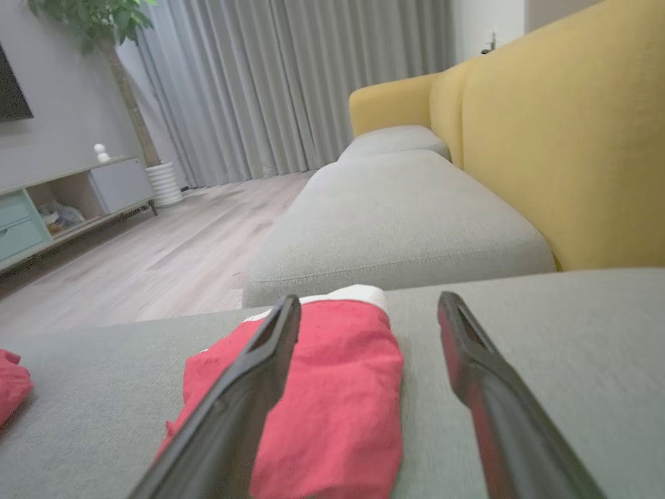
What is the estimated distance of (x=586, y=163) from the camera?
46.8 centimetres

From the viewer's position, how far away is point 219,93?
141.28 inches

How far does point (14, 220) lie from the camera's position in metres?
1.950

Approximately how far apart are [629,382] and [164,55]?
425.6 cm

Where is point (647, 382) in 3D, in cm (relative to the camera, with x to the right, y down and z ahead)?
(21.6, 9.1, 20.4)

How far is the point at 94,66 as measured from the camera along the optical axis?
9.915 feet

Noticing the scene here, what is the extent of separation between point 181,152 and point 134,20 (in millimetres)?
1286

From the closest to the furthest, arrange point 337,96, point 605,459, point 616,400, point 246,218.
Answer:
point 605,459 < point 616,400 < point 246,218 < point 337,96

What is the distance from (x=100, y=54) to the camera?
10.154 feet

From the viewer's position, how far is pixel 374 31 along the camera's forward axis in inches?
124.47

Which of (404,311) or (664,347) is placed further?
(404,311)

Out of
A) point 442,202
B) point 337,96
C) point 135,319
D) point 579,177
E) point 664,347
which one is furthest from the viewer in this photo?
point 337,96

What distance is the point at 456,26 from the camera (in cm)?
287.7

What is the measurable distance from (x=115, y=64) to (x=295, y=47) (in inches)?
58.85

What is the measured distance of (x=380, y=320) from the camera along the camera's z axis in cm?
26.7

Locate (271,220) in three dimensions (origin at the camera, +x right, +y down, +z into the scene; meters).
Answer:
(-0.376, -0.181, 2.209)

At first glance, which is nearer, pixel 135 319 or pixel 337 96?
pixel 135 319

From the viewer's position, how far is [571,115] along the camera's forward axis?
0.501 metres

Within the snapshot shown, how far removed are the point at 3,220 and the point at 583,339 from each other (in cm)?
254.0

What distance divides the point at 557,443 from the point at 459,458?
0.162m

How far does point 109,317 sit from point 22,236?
107.8cm

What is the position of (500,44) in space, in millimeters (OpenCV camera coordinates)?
(871, -1065, 1761)

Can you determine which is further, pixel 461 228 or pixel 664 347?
pixel 461 228
